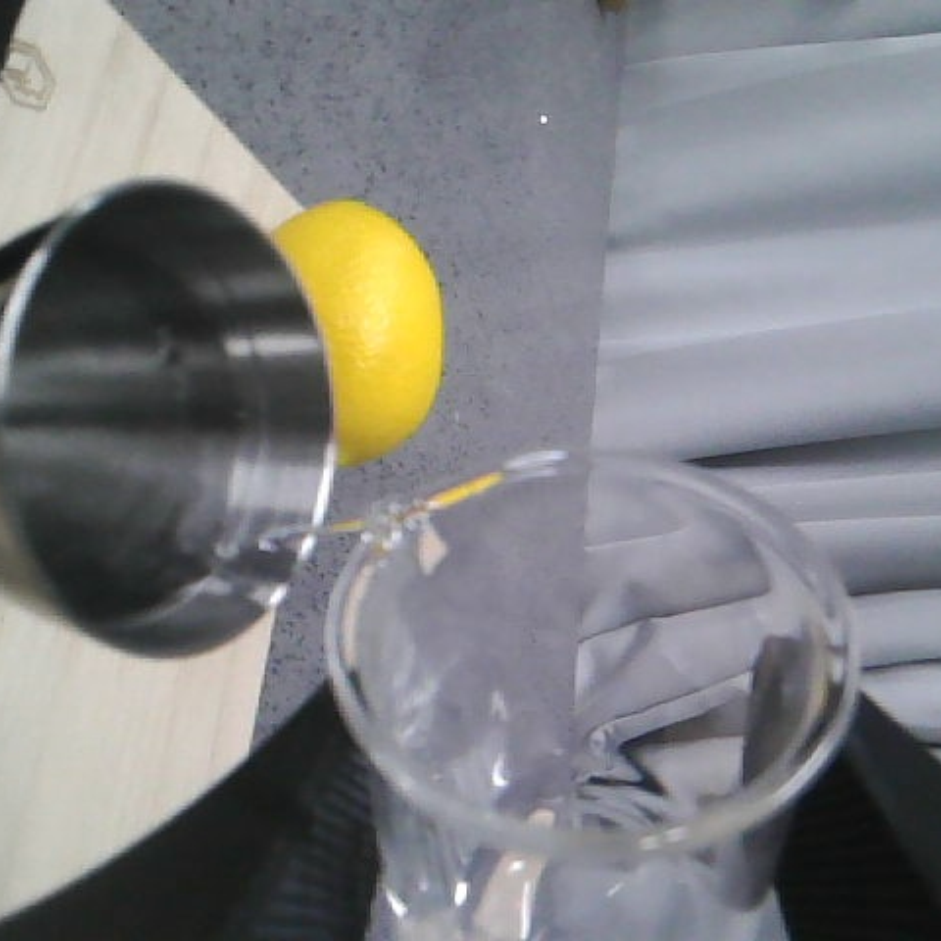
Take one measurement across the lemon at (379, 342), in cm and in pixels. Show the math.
Actual size ≈ 7.6 cm
Edge pixels: (337, 201), (407, 435)
Size in the image = sqrt((407 - 337)^2 + (435 - 201)^2) = 244 px
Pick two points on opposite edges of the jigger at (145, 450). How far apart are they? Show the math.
Actual size ≈ 4.4 cm
Edge pixels: (145, 183), (145, 651)
Size in the image = 651 - 183 = 468 px
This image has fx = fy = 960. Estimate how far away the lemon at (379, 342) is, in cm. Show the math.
Distance = focal length * actual size / size in the image = 960 * 7.6 / 244 = 29.9 cm
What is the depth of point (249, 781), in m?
0.083
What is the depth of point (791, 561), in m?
0.101
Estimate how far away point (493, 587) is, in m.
0.109
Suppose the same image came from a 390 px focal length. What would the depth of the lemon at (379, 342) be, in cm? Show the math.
Distance = focal length * actual size / size in the image = 390 * 7.6 / 244 = 12.1 cm
